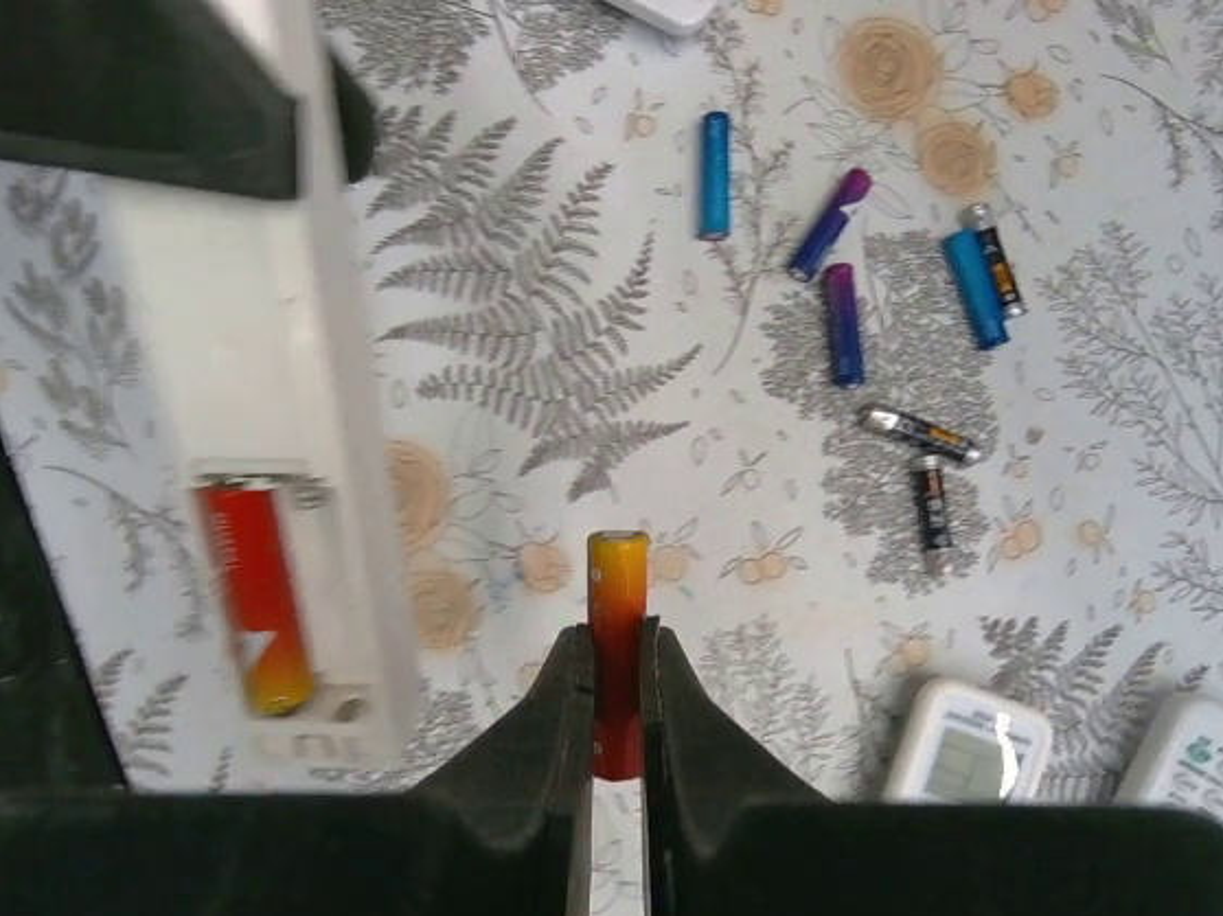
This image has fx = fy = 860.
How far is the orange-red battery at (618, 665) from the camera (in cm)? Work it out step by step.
Physical size: about 4.3 cm
Edge pixels: (618, 531), (618, 781)
Apparent size = 781 - 531 = 250 px
Depth = focal length * physical size / apparent size = 860 * 4.3 / 250 = 14.8 cm
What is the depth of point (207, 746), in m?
0.289
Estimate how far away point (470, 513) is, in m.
0.298
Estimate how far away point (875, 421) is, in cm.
30.3
